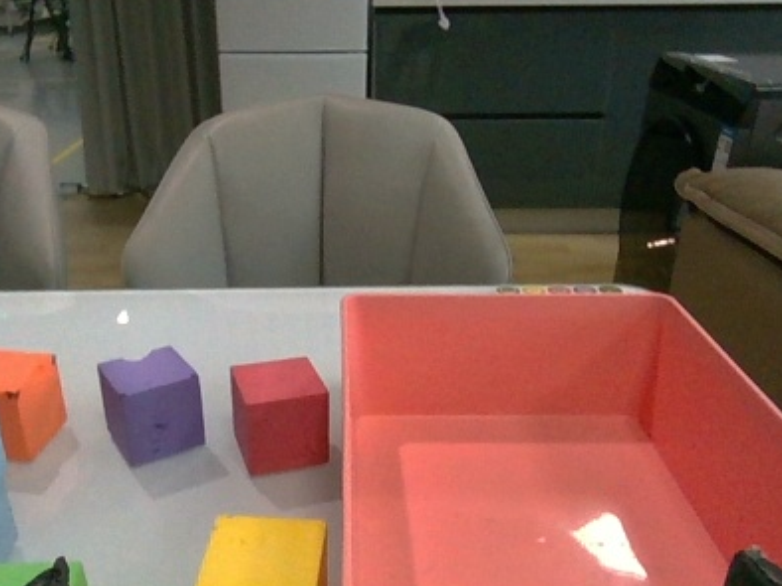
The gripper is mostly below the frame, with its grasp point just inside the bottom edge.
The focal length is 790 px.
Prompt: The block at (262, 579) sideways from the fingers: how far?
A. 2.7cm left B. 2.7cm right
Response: A

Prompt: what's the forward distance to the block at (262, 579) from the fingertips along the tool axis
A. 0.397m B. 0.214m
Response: B

